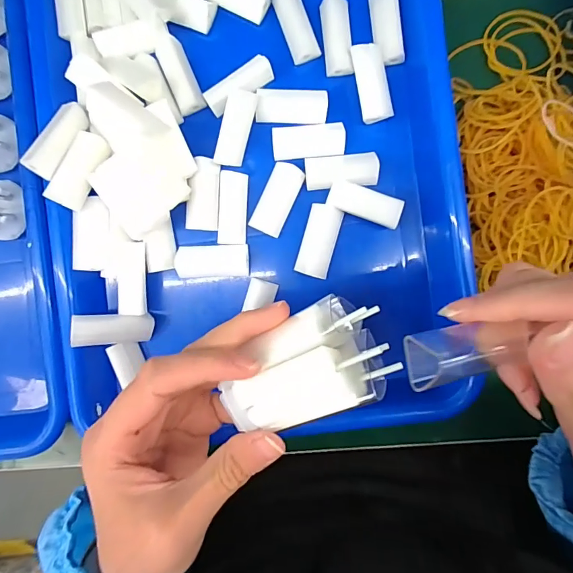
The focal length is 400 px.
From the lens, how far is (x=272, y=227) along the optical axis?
0.255 m

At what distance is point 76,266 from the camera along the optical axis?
0.241 metres

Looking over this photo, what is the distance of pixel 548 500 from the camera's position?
0.705ft

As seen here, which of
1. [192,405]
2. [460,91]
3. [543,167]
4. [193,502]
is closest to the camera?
[193,502]

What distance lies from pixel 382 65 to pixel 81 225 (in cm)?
21.2

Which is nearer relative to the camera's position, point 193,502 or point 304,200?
point 193,502

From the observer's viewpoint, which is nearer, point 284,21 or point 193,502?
point 193,502

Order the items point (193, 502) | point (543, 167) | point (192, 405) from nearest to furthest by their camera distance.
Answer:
point (193, 502) → point (192, 405) → point (543, 167)

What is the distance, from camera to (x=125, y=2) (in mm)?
231

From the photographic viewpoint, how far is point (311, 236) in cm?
25.4

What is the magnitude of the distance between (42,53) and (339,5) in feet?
0.609

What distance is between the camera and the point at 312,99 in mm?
244

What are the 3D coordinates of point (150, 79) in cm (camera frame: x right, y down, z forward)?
(-8.2, -12.4, 22.8)

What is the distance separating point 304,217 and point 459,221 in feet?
0.304

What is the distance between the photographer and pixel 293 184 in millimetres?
253

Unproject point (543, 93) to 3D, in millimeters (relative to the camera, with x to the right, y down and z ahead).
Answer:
(161, -122, 242)

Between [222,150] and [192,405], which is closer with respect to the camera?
[192,405]

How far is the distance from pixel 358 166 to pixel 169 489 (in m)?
0.198

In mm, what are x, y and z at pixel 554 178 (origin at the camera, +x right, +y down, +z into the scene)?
(155, -63, 229)

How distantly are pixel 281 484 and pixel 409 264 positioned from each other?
0.525 feet

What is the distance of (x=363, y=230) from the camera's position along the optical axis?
258 mm

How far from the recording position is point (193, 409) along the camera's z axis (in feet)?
0.667

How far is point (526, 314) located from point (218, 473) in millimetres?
131
